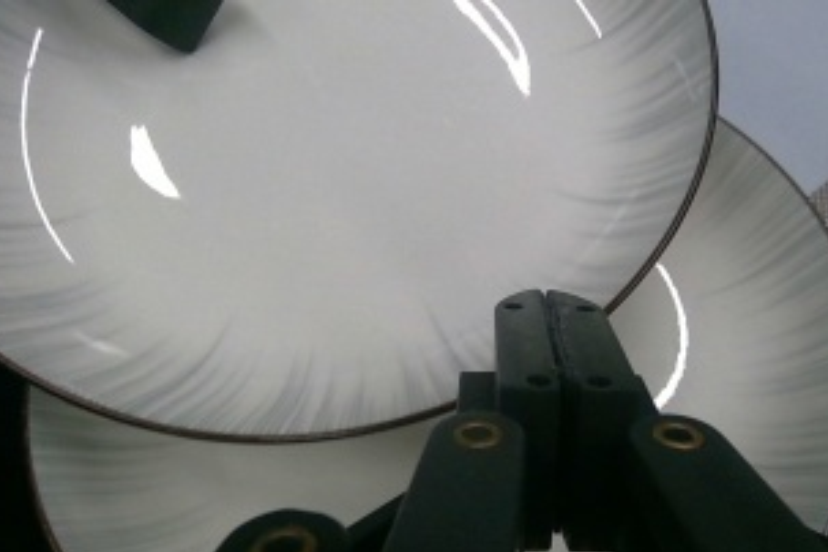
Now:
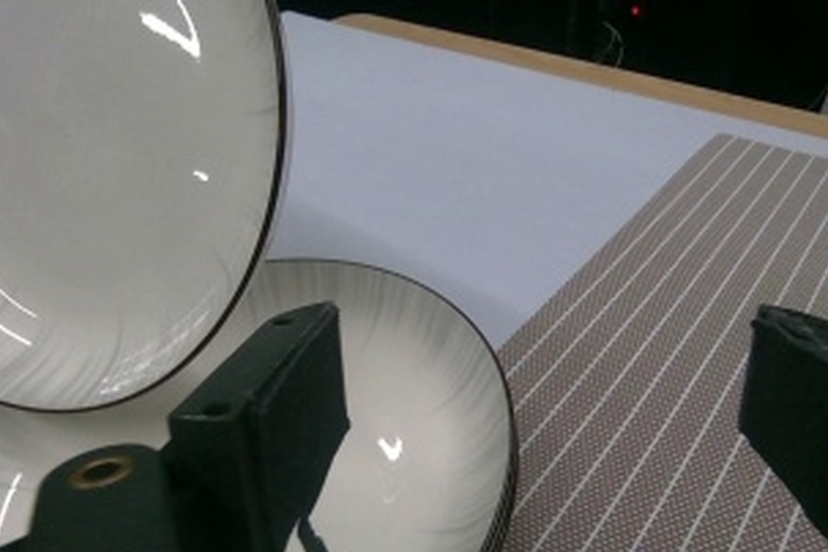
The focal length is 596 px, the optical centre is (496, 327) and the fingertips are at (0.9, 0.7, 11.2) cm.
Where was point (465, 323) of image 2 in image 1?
[786, 186]
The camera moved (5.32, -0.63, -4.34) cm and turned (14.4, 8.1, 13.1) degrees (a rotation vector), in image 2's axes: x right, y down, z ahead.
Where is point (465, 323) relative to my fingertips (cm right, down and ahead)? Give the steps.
Same point in image 1: (786, 186)
Lens distortion: small
Without the rotation = (786, 186) rotated by (-14.4, -8.1, -13.1) degrees = (661, 293)
Parallax in x = 661 − 465 = 196 px
Pixels from centre = 661 − 496 = 165 px
Depth = (focal length × move right − pixels from centre × move ahead) / parallax = (596 × 5.32 − 165 × (-4.34)) / 196 = (3170.72 − (-716.1)) / 196 = 3886.82 / 196 = 19.8 cm
Right of the camera = (x − centre x) × depth / focal length = (465 − 496) × 19.8 / 596 = -1.0 cm
Down from the camera = (y − centre y) × depth / focal length = (323 − 327) × 19.8 / 596 = -0.1 cm
From the fingertips = (right, down, depth) − fingertips = (-1.0, -0.1, 19.8) − (0.9, 0.7, 11.2) = (-1.9, -0.8, 8.6) cm
Would the fingertips close on that exact spot? no
